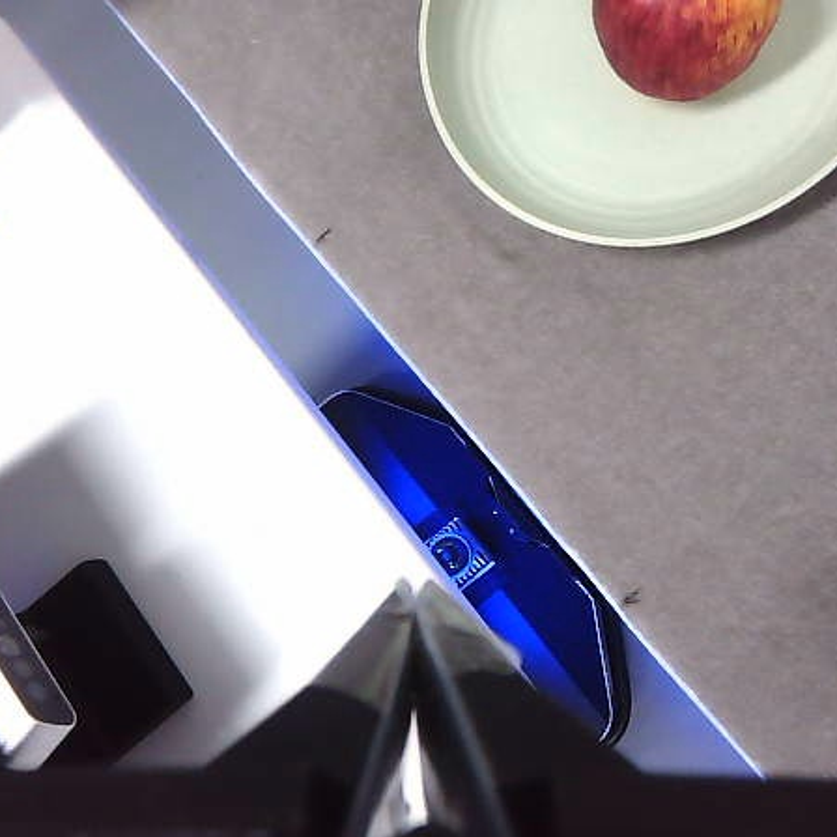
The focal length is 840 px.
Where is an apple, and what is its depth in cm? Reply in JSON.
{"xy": [686, 42], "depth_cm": 31.5}
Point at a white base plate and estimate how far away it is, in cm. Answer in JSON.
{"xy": [47, 374], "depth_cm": 42.6}
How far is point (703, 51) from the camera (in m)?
0.319
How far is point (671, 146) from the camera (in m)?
0.368
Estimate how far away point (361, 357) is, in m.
1.216
